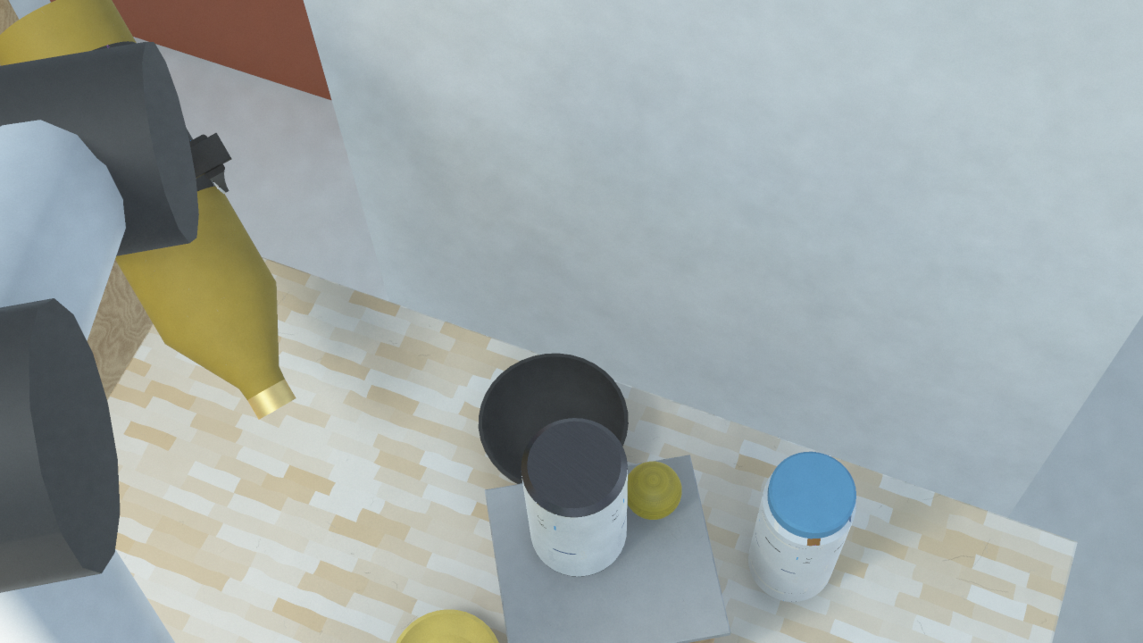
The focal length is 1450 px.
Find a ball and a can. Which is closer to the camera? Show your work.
Ball: at (653, 490), depth ≈ 97.4 cm
Can: at (576, 496), depth ≈ 88.5 cm
Depths: 88.5 < 97.4
Answer: can
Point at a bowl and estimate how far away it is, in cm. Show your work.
Pixel: (545, 402)
Edges: (480, 437), (617, 386)
Span in the image = sqrt((617 - 480)^2 + (437 - 386)^2) = 146 px
True span ≈ 11.5 cm
Depth = focal length * true span / span in the image = 1450 * 11.5 / 146 = 114.2 cm
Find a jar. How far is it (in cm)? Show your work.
Pixel: (802, 526)
Edges: (758, 512), (843, 540)
Span in the image = sqrt((843 - 758)^2 + (540 - 512)^2) = 89 px
True span ≈ 6.0 cm
Depth = focal length * true span / span in the image = 1450 * 6.0 / 89 = 97.8 cm
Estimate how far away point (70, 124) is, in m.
0.654
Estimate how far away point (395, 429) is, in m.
1.162
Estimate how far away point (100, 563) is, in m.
0.516
